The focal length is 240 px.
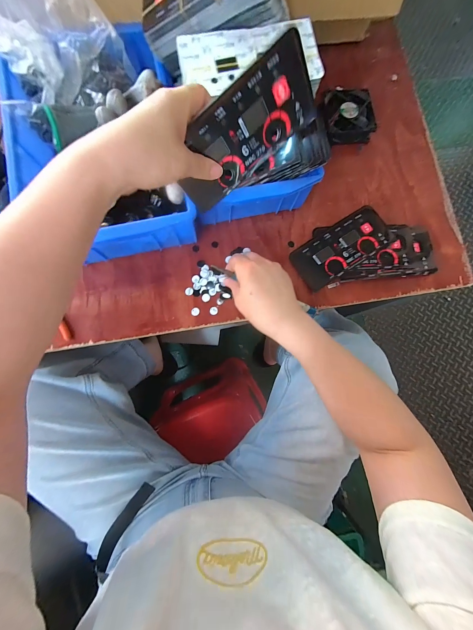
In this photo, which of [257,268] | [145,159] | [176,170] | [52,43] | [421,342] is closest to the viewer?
[145,159]

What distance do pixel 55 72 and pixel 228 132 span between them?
28.2 cm

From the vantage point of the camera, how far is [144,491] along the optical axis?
372mm

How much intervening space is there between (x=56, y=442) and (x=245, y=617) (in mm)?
294

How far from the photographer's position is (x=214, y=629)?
6.41 inches

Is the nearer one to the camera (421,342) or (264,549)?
(264,549)

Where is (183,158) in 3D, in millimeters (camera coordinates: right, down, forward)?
(-45, -133, 202)

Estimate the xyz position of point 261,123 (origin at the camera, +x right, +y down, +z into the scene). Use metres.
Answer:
(0.024, -0.186, 0.231)

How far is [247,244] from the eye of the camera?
37.1 centimetres

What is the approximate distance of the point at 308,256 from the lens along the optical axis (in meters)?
0.36

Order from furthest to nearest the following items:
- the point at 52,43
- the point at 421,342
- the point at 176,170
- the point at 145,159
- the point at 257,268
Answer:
the point at 421,342, the point at 52,43, the point at 257,268, the point at 176,170, the point at 145,159

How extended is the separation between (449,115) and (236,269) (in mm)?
1814

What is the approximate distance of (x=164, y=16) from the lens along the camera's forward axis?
0.883 ft

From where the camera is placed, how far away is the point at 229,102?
212mm

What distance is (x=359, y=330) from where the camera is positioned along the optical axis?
395 mm

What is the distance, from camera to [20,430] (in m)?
0.18

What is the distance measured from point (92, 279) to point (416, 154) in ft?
1.85

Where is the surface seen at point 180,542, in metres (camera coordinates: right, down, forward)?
(-0.050, 0.201, 0.211)

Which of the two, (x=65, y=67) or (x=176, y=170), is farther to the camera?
(x=65, y=67)

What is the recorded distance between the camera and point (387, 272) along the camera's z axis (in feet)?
1.16

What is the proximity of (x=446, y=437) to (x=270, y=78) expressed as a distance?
54.85 inches

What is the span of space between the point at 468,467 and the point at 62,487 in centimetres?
146.7

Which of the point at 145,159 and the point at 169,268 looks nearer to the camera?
the point at 145,159
